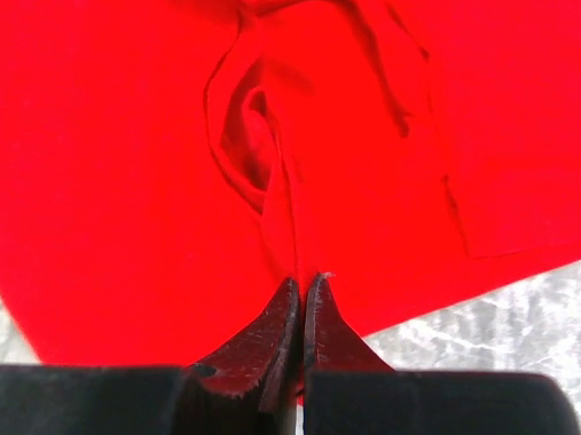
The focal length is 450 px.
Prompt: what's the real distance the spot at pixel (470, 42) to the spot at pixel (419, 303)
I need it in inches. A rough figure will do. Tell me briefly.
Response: distance from the spot at pixel (470, 42) to the spot at pixel (419, 303) is roughly 5 inches

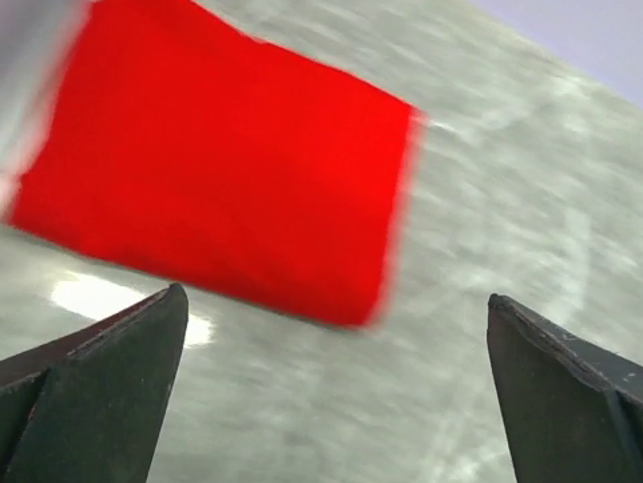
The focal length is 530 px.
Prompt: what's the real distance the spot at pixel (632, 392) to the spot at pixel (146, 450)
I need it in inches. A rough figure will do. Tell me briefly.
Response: distance from the spot at pixel (632, 392) to the spot at pixel (146, 450) is roughly 4 inches

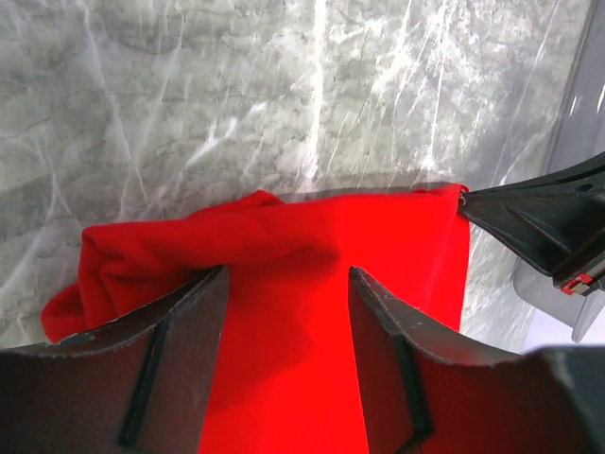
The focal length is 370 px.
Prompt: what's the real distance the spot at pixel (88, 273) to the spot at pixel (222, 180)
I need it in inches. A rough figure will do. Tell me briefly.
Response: distance from the spot at pixel (88, 273) to the spot at pixel (222, 180) is roughly 2 inches

